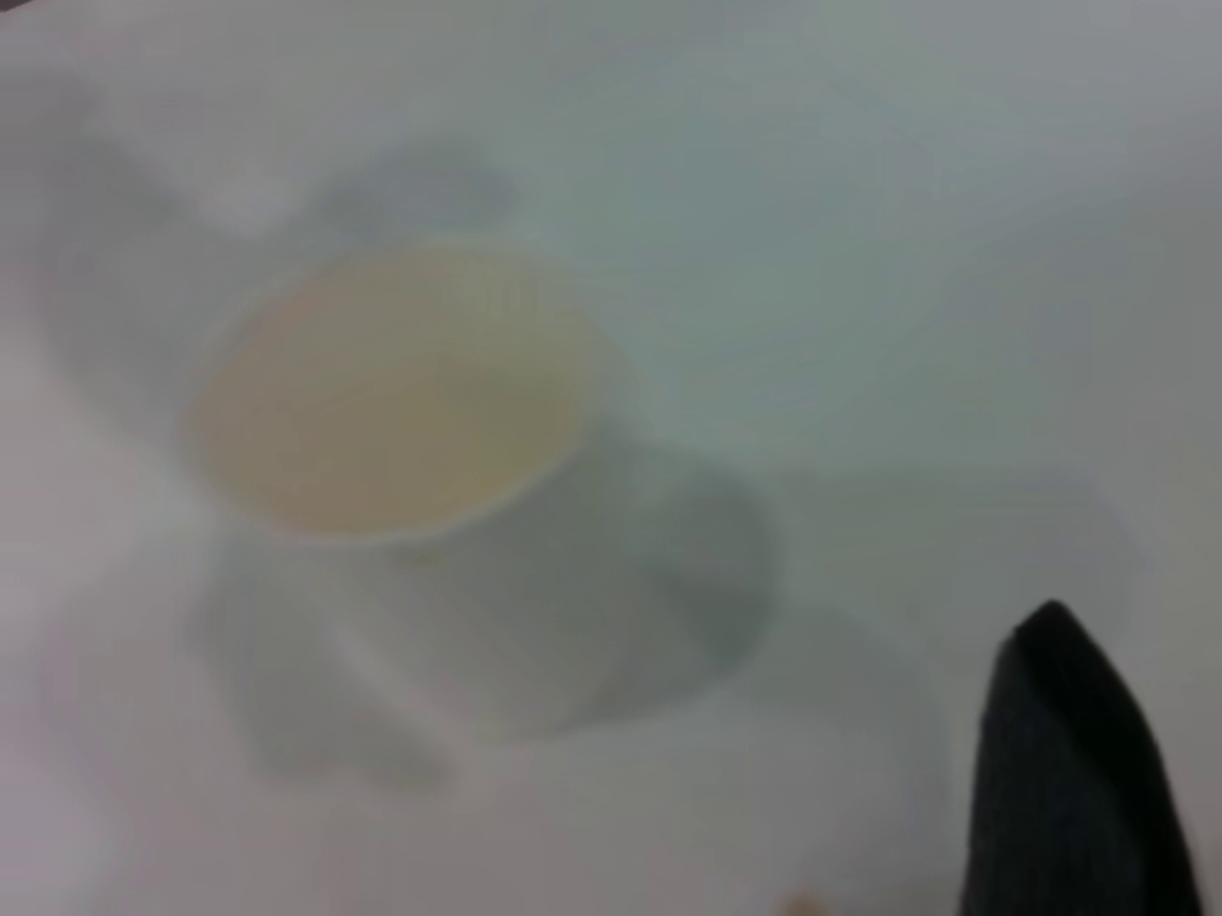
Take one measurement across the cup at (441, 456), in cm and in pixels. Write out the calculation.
Actual span ≈ 10.3 cm
Edge pixels: (295, 279), (615, 665)
Span in the image = sqrt((615 - 295)^2 + (665 - 279)^2) = 501 px
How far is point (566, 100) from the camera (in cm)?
41.5
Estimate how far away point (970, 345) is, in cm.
32.1
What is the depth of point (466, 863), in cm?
25.0
